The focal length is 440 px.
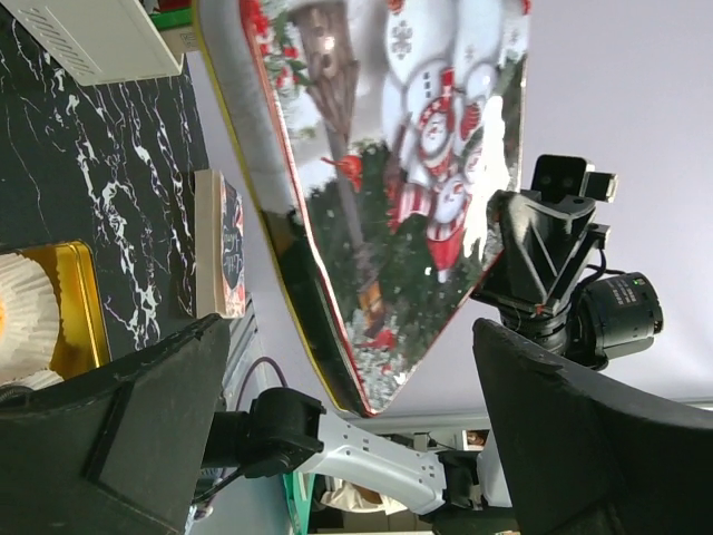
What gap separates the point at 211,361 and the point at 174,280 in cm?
41.6

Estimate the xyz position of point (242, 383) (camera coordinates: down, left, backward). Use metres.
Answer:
(0.181, 0.187, -0.699)

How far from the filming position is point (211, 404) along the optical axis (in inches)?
5.06

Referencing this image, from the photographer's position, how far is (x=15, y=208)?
28.9cm

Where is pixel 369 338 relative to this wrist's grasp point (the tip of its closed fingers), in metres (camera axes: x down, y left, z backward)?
(0.006, -0.006, -0.015)

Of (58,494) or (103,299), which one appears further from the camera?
(103,299)

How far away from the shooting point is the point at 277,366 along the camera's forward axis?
83.1cm

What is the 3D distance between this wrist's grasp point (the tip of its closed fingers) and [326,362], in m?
0.02

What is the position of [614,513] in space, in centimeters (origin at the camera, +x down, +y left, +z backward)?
(3.9, -4.2, -7.0)

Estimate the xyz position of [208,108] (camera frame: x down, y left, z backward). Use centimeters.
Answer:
(-23.6, 21.6, -62.6)

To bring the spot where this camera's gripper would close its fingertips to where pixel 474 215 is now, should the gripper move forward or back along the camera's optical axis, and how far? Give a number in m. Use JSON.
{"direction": "forward", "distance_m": 0.069}

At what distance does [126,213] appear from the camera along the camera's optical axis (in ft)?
1.37

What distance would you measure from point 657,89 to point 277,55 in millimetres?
716

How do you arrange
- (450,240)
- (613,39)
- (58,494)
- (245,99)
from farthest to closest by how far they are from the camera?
1. (613,39)
2. (450,240)
3. (245,99)
4. (58,494)

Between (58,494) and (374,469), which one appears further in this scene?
(374,469)

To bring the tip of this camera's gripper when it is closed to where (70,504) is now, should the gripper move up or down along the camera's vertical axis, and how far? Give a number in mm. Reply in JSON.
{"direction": "down", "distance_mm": 18}

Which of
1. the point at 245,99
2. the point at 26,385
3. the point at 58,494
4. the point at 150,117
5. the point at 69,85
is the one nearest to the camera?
the point at 58,494

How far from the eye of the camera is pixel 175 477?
0.10 meters

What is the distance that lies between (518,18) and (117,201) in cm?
36.8

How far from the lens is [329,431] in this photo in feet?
1.61

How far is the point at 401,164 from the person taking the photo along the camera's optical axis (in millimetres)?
160

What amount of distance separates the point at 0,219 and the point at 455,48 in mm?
296

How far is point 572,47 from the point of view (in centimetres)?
60.2

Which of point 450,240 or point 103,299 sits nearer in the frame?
point 450,240

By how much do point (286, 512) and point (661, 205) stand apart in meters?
0.91

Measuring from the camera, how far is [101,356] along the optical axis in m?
0.30

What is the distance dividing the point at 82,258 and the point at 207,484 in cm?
36.3
